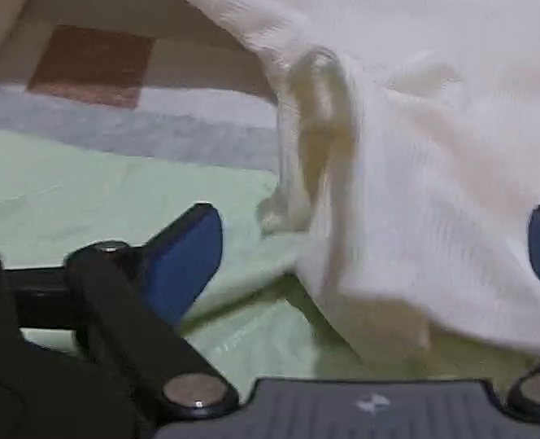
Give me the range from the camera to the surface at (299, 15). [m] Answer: It's 0.374 meters away.
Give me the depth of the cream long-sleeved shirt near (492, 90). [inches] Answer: Roughly 14.2 inches.
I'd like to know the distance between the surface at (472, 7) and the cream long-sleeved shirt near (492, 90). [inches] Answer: They're about 4.4 inches apart.
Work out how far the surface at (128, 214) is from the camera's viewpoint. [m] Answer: Somewhere near 0.292 meters.
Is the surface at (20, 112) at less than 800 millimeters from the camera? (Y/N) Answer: Y
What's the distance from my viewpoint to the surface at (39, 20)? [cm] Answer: It's 38.2 centimeters away.
